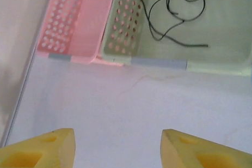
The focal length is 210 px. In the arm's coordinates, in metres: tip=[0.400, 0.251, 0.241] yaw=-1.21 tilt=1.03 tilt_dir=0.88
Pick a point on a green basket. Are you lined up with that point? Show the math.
Green basket: pixel (124, 2)
Going straight down, the gripper lands at: (236, 143)
Offset right in the image: about -0.118 m
Offset up in the image: about 0.224 m
Image right, in the arm's axes = (cos(yaw), sin(yaw)) = (cos(-1.21), sin(-1.21)) = (0.353, -0.936)
Image up, in the arm's axes = (-sin(yaw), cos(yaw)) = (0.936, 0.353)
Move = offset right * image right + offset up * image up = -0.118 * (0.353, -0.936) + 0.224 * (0.936, 0.353) = (0.168, 0.190) m
New position = tip + move = (0.400, 0.251) + (0.168, 0.190) = (0.568, 0.441) m
Length of the move = sqrt(0.168^2 + 0.190^2) = 0.254 m
Lined up (within 0.02 m)? 0.254 >= 0.02, so no
